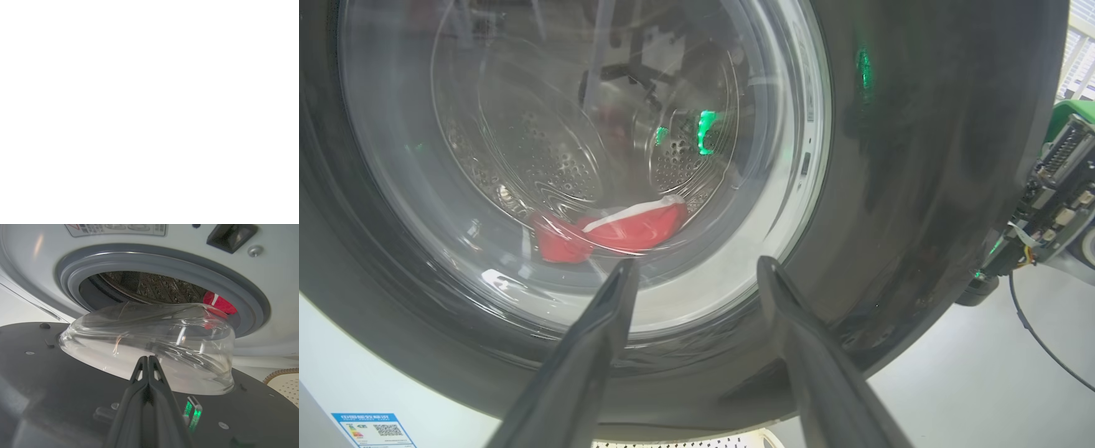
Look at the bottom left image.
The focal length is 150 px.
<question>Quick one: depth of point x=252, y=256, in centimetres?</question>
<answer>Close to 11.0 centimetres.</answer>
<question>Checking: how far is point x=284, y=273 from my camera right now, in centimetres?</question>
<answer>I'd say 12.1 centimetres.</answer>
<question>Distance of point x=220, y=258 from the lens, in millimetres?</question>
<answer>Estimated at 122 millimetres.</answer>
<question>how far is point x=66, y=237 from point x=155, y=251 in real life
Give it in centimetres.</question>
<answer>The distance is about 8.8 centimetres.</answer>
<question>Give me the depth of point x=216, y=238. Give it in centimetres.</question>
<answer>10.6 centimetres or so.</answer>
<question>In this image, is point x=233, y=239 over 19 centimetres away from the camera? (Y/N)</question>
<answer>N</answer>
